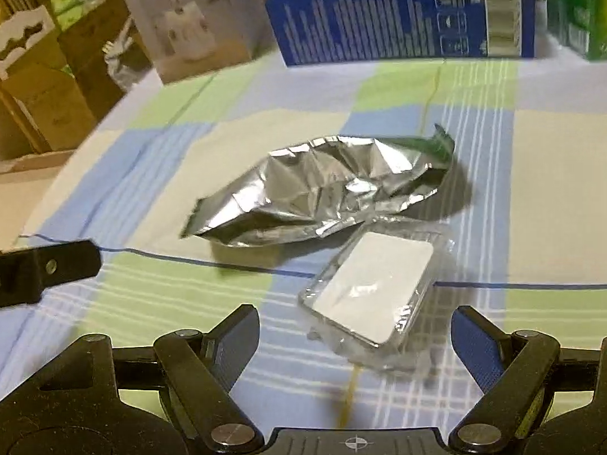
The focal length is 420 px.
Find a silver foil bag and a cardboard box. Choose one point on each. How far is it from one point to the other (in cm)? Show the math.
Silver foil bag: pixel (311, 190), depth ≈ 27.1 cm
Cardboard box: pixel (473, 17), depth ≈ 36.9 cm
Difference across the image ≈ 22.8 cm
Depth difference = 36.9 - 27.1 = 9.8 cm
Straight-line distance = sqrt(difference across the image^2 + depth difference^2) = sqrt(22.8^2 + 9.8^2) = 24.8 cm
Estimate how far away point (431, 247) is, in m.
0.201
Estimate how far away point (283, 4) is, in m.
0.405
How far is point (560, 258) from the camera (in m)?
0.231
